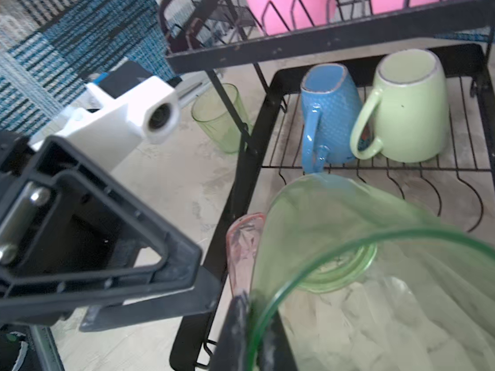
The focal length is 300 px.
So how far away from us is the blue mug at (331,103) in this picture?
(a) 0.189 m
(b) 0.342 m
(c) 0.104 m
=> b
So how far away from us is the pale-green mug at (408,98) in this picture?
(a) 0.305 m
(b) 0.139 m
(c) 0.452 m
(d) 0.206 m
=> a
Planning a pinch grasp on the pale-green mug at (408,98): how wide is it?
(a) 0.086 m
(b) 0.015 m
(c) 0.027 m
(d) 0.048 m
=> a
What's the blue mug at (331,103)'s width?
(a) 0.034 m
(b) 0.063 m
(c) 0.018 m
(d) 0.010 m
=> b
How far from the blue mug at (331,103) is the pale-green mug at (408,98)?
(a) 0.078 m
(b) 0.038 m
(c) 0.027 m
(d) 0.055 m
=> a
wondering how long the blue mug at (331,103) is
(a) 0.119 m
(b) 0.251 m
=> a
